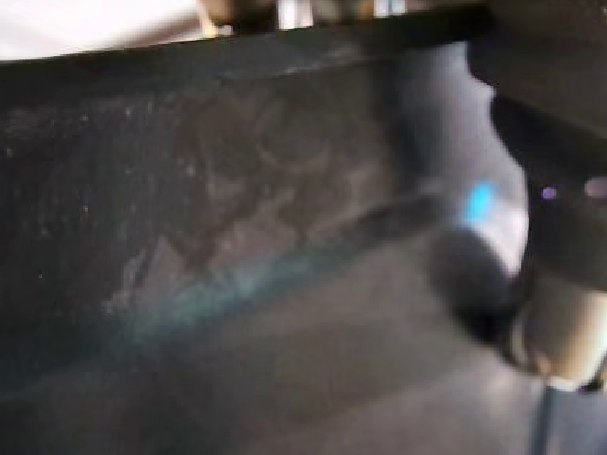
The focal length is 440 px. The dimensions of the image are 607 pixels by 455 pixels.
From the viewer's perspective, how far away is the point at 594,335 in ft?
0.22

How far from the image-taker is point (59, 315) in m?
0.07

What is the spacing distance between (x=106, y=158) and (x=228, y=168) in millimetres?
16

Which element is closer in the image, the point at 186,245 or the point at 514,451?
the point at 186,245

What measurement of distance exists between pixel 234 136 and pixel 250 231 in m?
0.02

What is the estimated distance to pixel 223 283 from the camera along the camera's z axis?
0.08m

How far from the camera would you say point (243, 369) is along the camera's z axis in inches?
3.14

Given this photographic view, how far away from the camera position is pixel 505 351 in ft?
0.28

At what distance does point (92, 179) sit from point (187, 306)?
24mm

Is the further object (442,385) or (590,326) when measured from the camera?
(442,385)

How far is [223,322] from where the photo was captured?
77 millimetres

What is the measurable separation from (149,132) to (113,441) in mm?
48

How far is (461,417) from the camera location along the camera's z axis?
0.10 metres

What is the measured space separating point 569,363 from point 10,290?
0.09 metres

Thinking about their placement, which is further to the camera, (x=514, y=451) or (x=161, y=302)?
(x=514, y=451)

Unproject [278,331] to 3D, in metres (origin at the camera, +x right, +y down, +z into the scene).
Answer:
(-0.004, 0.019, 0.081)

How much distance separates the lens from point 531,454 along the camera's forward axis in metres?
0.11

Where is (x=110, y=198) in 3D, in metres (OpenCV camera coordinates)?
(-0.027, -0.004, 0.067)

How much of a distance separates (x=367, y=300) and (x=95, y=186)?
49 mm

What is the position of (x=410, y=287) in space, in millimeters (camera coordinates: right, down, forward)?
(22, 12, 88)

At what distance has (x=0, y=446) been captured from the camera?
7.0 centimetres
